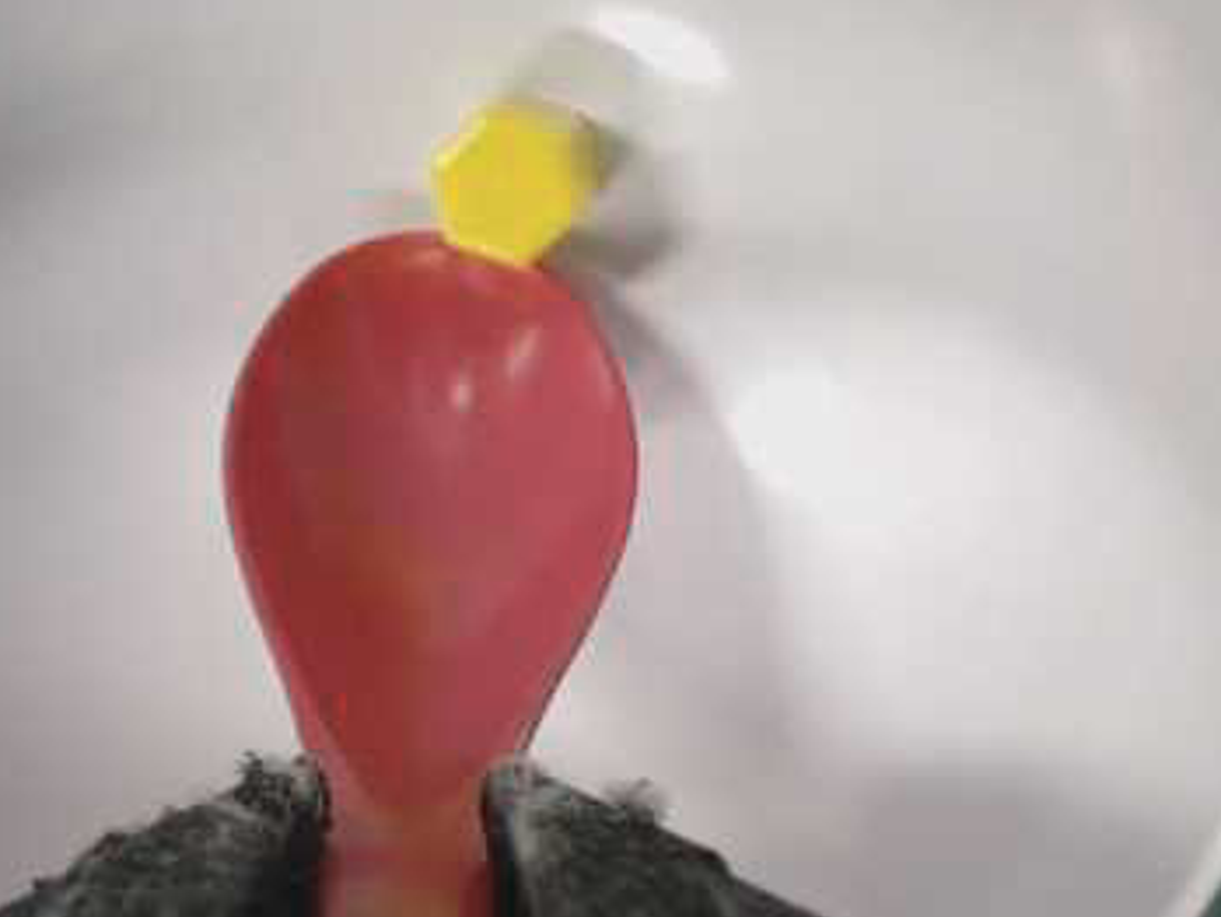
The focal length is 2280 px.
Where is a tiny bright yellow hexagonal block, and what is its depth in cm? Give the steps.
Pixel: (516, 176)
Edge pixels: (466, 129), (568, 230)
Size in the image = √((568 - 466)² + (230 - 129)²) = 144 px
Physical size ≈ 1.4 cm
Distance from the camera = focal length · physical size / size in the image = 2280 · 1.4 / 144 = 22.2 cm
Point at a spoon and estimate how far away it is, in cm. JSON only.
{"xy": [383, 586], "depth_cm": 17.5}
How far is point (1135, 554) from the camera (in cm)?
19.2
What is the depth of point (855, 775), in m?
0.21
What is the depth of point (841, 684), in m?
0.22
